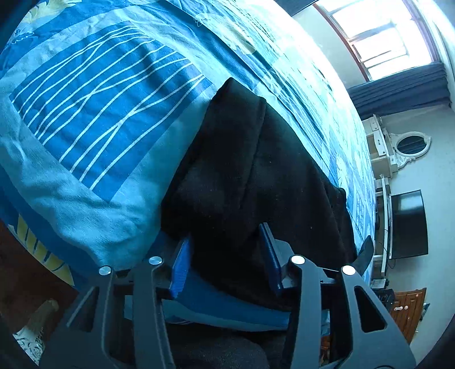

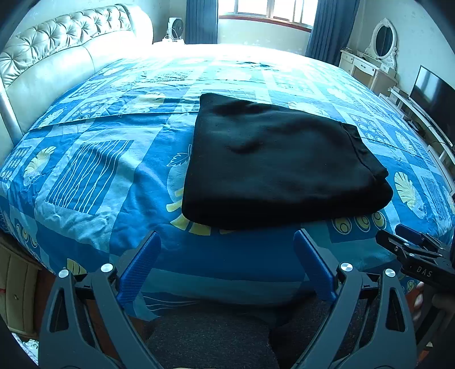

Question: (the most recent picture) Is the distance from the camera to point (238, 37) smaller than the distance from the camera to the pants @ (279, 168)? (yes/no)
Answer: No.

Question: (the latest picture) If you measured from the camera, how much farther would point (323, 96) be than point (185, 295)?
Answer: About 324 mm.

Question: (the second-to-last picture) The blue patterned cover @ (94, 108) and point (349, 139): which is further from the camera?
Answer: Point (349, 139).

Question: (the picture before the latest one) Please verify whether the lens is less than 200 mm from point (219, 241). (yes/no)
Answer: Yes.

